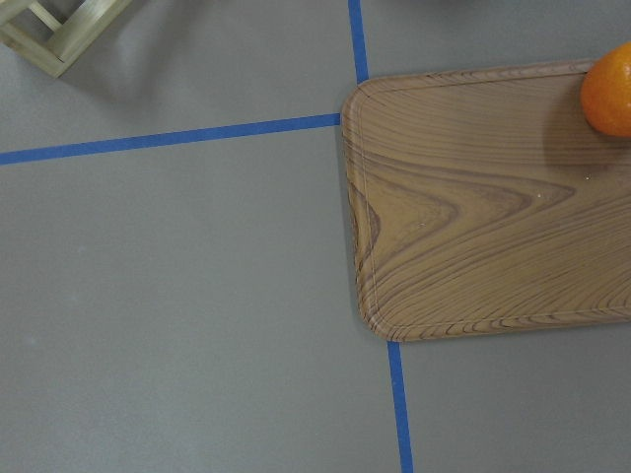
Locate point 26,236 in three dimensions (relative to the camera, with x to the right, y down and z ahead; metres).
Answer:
(-0.244, -0.003, 0.385)

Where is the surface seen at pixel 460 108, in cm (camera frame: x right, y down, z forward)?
(11.7, -10.5, 37.0)

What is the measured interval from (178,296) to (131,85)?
0.594 ft

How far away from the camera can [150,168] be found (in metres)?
0.384

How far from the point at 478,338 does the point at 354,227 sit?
14.0cm

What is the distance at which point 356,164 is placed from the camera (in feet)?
1.221

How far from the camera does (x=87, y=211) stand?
38.5cm

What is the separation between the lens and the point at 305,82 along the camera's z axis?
1.255 feet

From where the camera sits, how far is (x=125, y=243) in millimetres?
385

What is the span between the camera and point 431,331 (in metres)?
0.372

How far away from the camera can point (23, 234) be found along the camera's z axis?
385 millimetres

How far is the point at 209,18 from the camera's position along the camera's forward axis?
0.383 m

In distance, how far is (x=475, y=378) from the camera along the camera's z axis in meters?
0.383

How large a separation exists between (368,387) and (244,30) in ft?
1.039

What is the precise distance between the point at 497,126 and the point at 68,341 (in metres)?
0.397

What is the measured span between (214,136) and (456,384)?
0.290m

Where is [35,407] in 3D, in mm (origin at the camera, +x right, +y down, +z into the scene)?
(-238, 143, 387)

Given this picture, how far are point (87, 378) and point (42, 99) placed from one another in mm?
239
